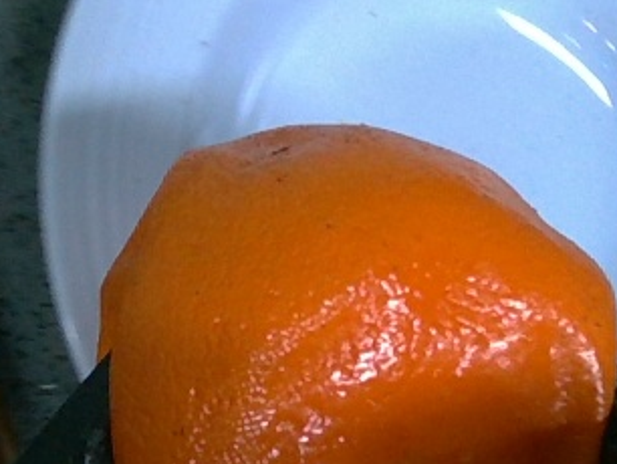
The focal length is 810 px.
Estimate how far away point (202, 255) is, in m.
0.08
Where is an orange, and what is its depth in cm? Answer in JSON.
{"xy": [363, 352], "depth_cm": 7.5}
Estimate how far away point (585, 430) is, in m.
0.08
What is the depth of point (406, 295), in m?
0.08
